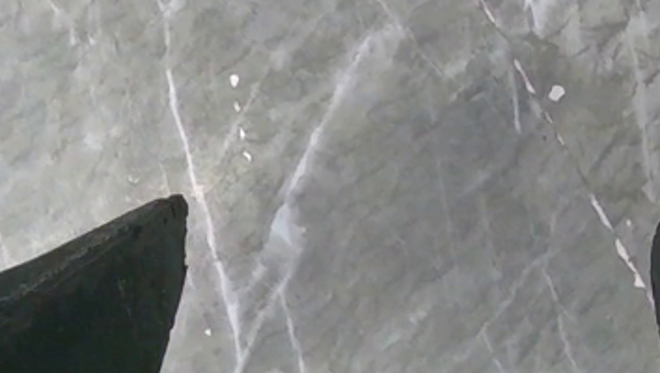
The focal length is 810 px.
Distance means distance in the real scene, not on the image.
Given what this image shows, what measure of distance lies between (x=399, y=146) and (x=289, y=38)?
0.060m

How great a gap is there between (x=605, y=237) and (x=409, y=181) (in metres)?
0.084

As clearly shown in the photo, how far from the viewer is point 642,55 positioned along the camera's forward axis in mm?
319

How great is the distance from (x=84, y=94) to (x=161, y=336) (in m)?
0.191

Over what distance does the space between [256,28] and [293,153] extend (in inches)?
1.99

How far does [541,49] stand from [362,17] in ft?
0.243

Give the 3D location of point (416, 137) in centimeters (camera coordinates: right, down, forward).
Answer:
(3.5, -2.0, 31.8)

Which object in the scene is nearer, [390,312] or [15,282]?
[15,282]

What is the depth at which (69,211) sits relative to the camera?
315 mm

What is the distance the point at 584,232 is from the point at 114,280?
237 mm

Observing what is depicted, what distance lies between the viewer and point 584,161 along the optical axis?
1.048ft

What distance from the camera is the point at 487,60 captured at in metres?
0.318

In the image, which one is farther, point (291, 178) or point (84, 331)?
point (291, 178)

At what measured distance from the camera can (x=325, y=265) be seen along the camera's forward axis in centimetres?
31.8

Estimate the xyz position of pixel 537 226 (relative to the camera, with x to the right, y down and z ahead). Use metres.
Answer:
(0.084, 0.016, 0.319)

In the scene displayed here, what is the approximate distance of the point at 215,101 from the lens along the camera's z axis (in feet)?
1.037

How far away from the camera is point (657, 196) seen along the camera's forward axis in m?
0.320

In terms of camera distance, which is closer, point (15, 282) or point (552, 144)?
point (15, 282)

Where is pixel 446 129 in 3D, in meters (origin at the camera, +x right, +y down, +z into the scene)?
(0.047, -0.023, 0.318)

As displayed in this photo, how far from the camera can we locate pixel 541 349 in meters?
0.320

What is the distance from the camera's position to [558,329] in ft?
1.050
